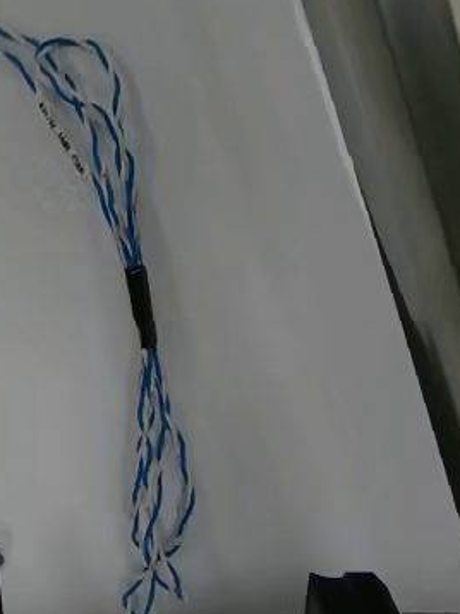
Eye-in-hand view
How far off is the surface at 416,373 from whoever took this picture (mm)? Leave out the unit.
=> 161
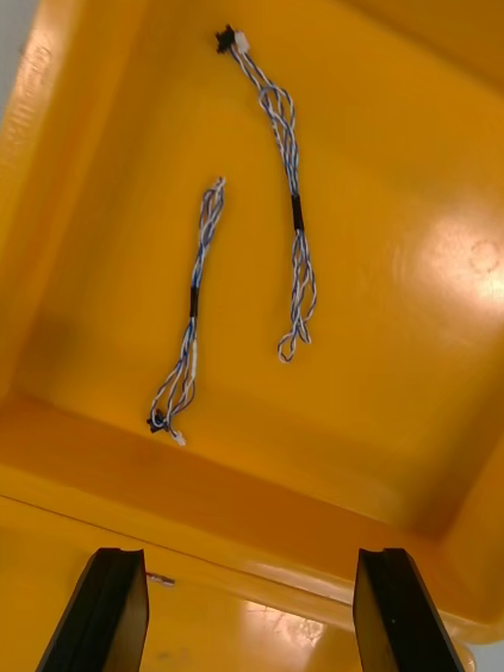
How far off is the surface at 427,286 from whoever took this picture (mm)? Leave out the unit.
=> 281
